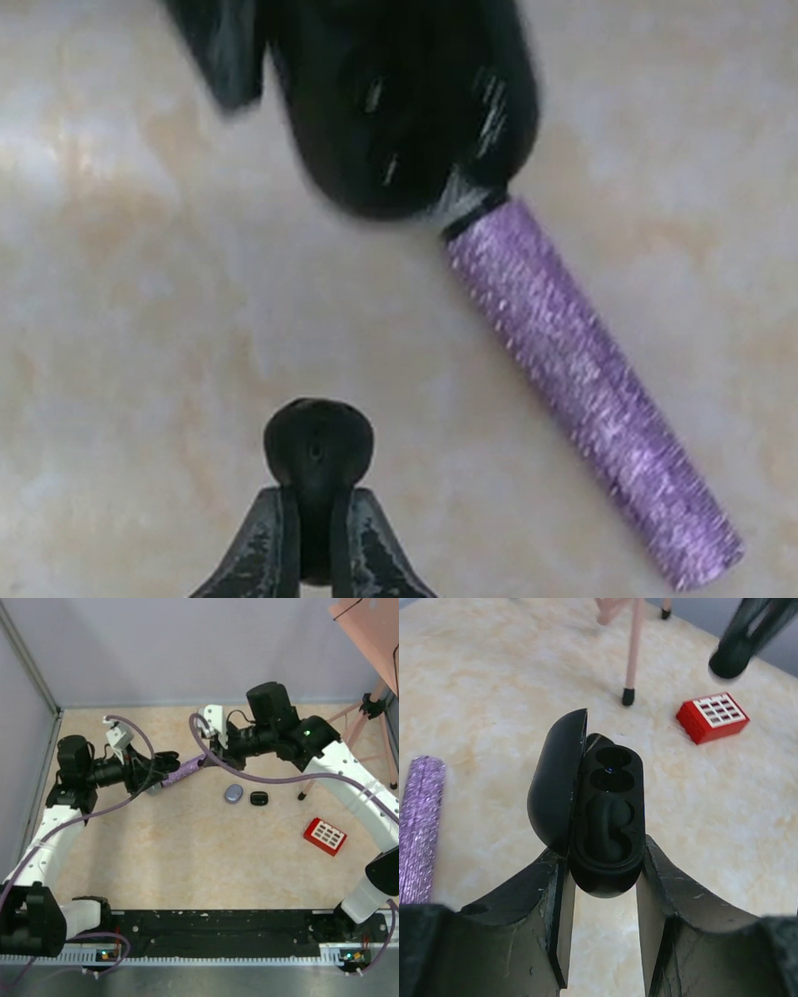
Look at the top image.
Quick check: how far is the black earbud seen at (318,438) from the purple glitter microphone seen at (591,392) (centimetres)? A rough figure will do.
32
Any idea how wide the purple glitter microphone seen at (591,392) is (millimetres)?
41
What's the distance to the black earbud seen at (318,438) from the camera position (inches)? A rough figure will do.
6
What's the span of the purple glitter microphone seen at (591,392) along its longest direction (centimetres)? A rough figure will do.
18
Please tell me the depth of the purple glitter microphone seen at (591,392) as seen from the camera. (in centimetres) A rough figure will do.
45
